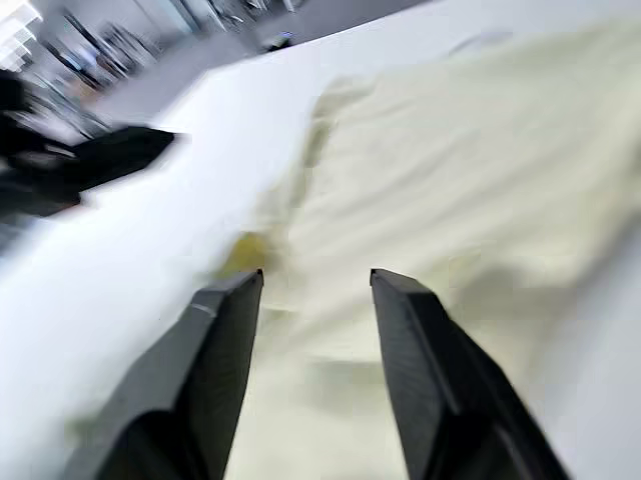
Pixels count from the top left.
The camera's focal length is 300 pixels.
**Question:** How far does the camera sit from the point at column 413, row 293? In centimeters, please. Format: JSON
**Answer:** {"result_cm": 7.5}

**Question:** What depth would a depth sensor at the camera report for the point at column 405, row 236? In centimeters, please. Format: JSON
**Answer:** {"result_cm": 20.8}

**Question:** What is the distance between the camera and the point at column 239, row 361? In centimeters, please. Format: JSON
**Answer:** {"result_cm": 7.8}

